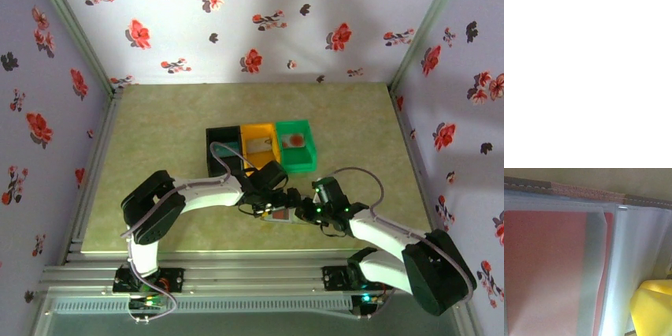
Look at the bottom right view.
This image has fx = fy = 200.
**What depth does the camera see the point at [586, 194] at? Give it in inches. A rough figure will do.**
Approximately 4in.

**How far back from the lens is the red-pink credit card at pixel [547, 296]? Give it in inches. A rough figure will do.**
Approximately 4in.

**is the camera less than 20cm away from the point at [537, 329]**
Yes.

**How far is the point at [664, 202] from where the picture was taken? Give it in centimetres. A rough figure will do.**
Approximately 14cm.

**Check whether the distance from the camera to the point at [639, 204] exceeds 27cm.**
No.

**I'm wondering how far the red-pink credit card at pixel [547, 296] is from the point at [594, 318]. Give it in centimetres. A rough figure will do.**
Approximately 4cm.

